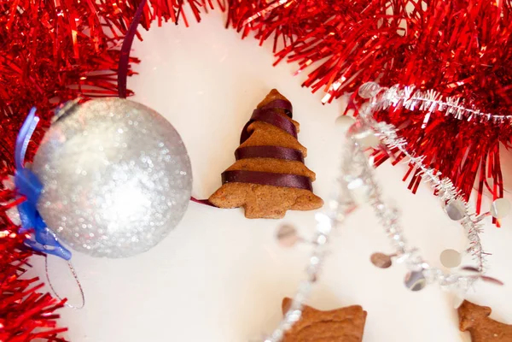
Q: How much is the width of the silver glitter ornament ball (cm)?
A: Just about 7.5 cm.
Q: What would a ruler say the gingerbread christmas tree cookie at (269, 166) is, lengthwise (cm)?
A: My estimate is 6.9 cm.
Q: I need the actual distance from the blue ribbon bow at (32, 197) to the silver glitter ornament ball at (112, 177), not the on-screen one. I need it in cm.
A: My estimate is 4.3 cm.
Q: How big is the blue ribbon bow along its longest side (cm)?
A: Roughly 6.8 cm.
